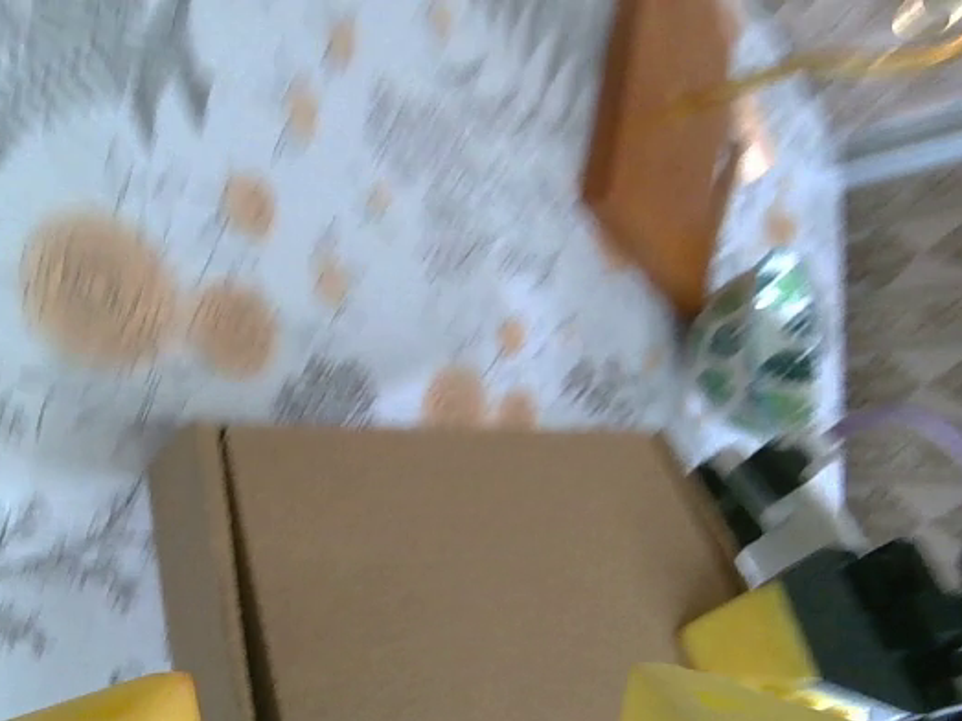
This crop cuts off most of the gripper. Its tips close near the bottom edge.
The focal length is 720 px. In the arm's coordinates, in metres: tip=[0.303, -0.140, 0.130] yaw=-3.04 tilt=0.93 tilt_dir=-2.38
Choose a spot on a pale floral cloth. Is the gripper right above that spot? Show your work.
Pale floral cloth: pixel (100, 225)
Spot straight below the gripper: (57, 605)
Offset right in the image ~ 0.008 m
Offset up in the image ~ 0.099 m
Image right, in the arm's axes = (cos(yaw), sin(yaw)) = (cos(-3.04), sin(-3.04)) = (-0.995, -0.101)
Image up, in the arm's axes = (-sin(yaw), cos(yaw)) = (0.101, -0.995)
Move = offset right * image right + offset up * image up = 0.008 * (-0.995, -0.101) + 0.099 * (0.101, -0.995) = (0.002, -0.099) m
Target = tip + move = (0.303, -0.140) + (0.002, -0.099) = (0.305, -0.239) m
Distance to move = sqrt(0.002**2 + (-0.099)**2) = 0.099 m
Lined up (within 0.02 m)? 0.099 >= 0.02, so no
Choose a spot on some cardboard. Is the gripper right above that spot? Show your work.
Cardboard: pixel (414, 617)
Spot straight below the gripper: (57, 605)
Offset right in the image ~ 0.063 m
Offset up in the image ~ -0.004 m
Image right, in the arm's axes = (cos(yaw), sin(yaw)) = (cos(-3.04), sin(-3.04)) = (-0.995, -0.101)
Image up, in the arm's axes = (-sin(yaw), cos(yaw)) = (0.101, -0.995)
Move = offset right * image right + offset up * image up = 0.063 * (-0.995, -0.101) + (-0.004) * (0.101, -0.995) = (-0.063, -0.002) m
Target = tip + move = (0.303, -0.140) + (-0.063, -0.002) = (0.240, -0.142) m
Distance to move = sqrt((-0.063)**2 + (-0.002)**2) = 0.063 m
Lined up (within 0.02 m)? 0.063 >= 0.02, so no
